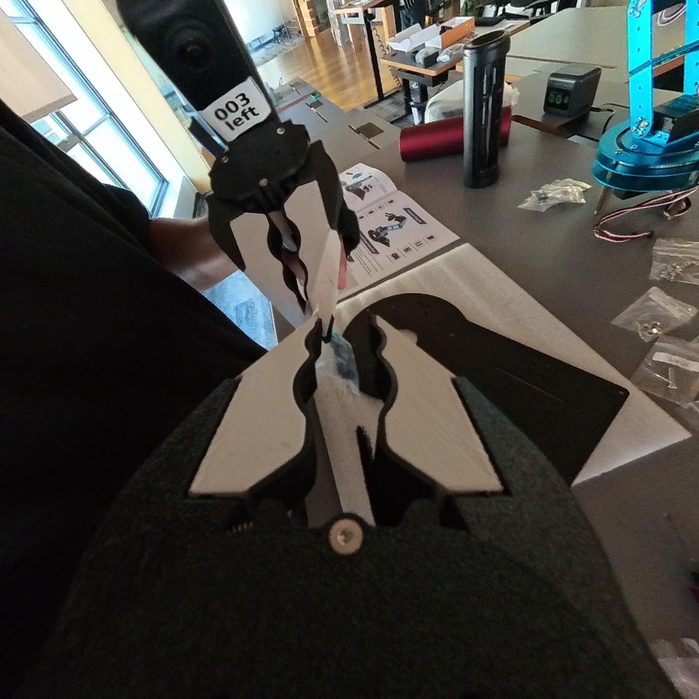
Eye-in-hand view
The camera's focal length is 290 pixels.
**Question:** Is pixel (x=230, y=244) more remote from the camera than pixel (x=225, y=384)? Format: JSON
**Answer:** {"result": true}

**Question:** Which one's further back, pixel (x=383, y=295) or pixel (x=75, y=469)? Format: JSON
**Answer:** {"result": "pixel (x=383, y=295)"}

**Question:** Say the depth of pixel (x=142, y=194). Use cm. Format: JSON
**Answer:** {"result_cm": 349.7}

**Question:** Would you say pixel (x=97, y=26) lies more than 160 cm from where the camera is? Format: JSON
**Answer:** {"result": true}

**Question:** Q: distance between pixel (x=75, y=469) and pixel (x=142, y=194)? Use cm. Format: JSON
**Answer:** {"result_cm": 448.6}

